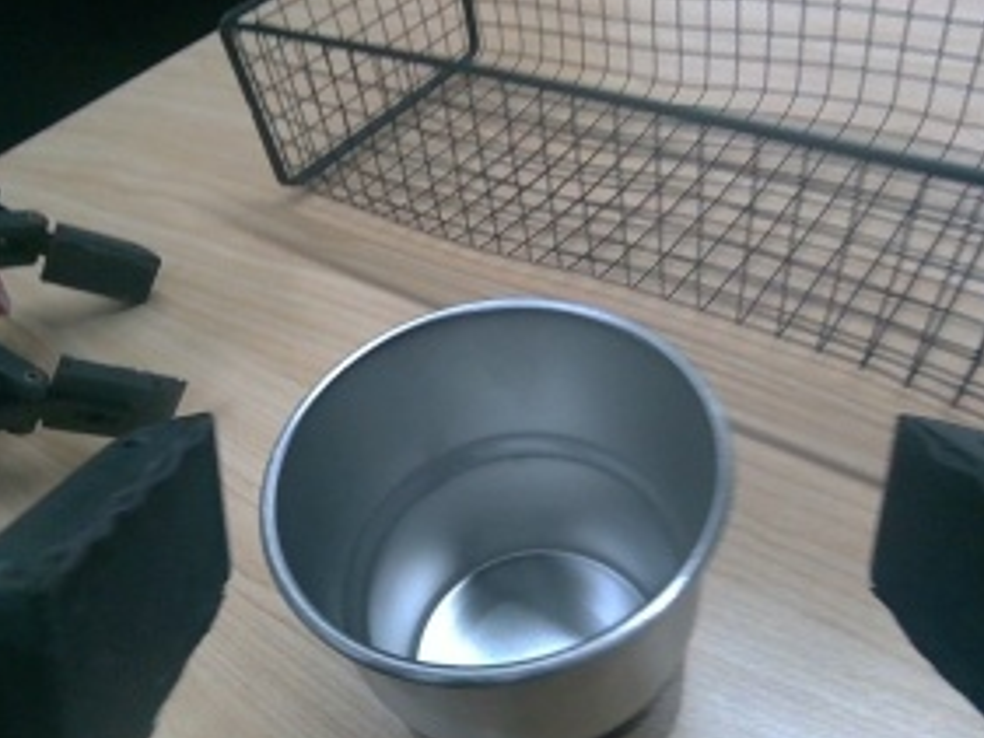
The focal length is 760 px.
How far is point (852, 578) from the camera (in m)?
0.188
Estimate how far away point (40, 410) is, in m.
0.226
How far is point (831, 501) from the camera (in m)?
0.203
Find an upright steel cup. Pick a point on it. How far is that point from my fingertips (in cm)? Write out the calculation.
Where the fingertips would meet: at (542, 449), depth ≈ 11.2 cm
Upright steel cup: at (495, 526), depth ≈ 19.3 cm
Forward = object depth − fingertip depth = 19.3 − 11.2 = 8.1 cm
Right of the fingertips ≈ -0.5 cm
Down from the fingertips ≈ 2.4 cm
Straight-line distance = √(forward² + right² + down²) = √(8.1² + (-0.5)² + 2.4²) = 8.5 cm
